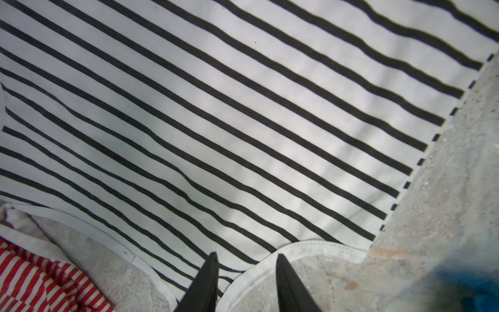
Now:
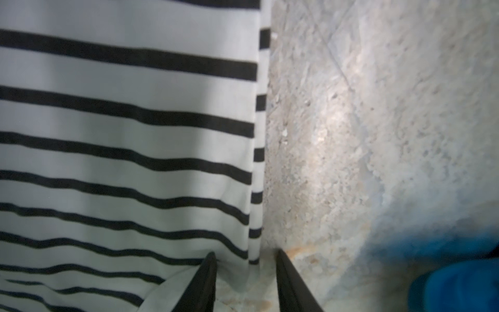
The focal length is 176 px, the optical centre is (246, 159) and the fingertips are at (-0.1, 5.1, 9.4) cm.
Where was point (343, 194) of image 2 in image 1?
[440, 228]
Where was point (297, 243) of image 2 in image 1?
[399, 248]
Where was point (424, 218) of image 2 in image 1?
[477, 261]
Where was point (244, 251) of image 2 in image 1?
[373, 235]
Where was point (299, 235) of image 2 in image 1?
[402, 243]
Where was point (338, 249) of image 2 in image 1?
[421, 262]
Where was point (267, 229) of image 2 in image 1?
[386, 232]
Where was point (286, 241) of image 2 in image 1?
[393, 244]
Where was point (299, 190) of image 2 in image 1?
[417, 216]
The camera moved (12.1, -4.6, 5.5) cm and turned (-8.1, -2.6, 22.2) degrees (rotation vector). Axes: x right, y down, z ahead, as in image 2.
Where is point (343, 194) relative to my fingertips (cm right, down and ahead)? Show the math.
Match in image 1: (440, 228)
Lens distortion: small
With the camera's turn undone = (440, 228) rotated by (8.1, 2.6, -22.2) degrees = (463, 123)
Parallax in x = 463 − 343 = 120 px
Pixels from centre = 463 − 246 = 217 px
Depth = (focal length × move right − pixels from centre × move ahead) / parallax = (176 × 12.1 − 217 × 5.5) / 120 = (2129.6 − 1193.5) / 120 = 936.1 / 120 = 7.8 cm
Right of the camera ≈ 4.3 cm
Down from the camera ≈ 1.4 cm
Offset = (right, down, depth) − fingertips = (4.3, 1.4, 7.8) − (-0.1, 5.1, 9.4) = (4.4, -3.7, -1.6) cm
Would closing now pinch that exact spot? no
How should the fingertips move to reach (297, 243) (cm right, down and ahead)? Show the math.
Match in image 1: (399, 248)
Lens distortion: small
With the camera's turn undone = (399, 248) rotated by (8.1, 2.6, -22.2) degrees = (426, 158)
Parallax in x = 426 − 297 = 129 px
Pixels from centre = 426 − 246 = 180 px
Depth = (focal length × move right − pixels from centre × move ahead) / parallax = (176 × 12.1 − 180 × 5.5) / 129 = (2129.6 − 990) / 129 = 1139.6 / 129 = 8.8 cm
Right of the camera ≈ 2.6 cm
Down from the camera ≈ 4.0 cm
Offset = (right, down, depth) − fingertips = (2.6, 4.0, 8.8) − (-0.1, 5.1, 9.4) = (2.7, -1.1, -0.6) cm
Would closing now pinch that exact spot? maybe
